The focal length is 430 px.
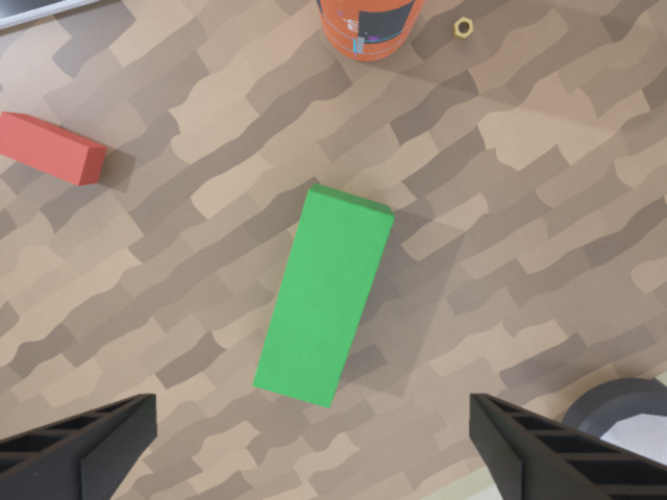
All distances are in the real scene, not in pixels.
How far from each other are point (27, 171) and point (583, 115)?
34.6 cm

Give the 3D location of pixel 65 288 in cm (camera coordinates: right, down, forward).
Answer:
(-18.3, 2.6, 29.5)

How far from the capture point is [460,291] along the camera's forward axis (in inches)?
11.19

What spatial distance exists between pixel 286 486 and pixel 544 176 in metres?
0.28

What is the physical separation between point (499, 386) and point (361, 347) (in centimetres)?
10.0

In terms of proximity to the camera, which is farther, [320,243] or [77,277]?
[77,277]

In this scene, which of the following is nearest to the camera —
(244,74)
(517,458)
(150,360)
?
(517,458)

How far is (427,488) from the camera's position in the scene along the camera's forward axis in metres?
0.32

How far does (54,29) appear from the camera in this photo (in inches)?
10.12

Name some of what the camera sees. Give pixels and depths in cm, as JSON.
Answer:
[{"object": "block", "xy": [323, 294], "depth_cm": 24.0}, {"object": "nut", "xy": [467, 24], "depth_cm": 24.5}]

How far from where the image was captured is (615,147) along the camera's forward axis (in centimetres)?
26.0

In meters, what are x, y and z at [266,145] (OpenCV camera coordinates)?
(-0.042, -0.065, 0.268)

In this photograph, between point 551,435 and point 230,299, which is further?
point 230,299

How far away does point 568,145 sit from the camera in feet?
0.85

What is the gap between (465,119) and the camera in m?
0.26

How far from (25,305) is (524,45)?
1.188ft

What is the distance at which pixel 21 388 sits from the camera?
314 millimetres

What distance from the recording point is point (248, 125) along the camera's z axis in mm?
265
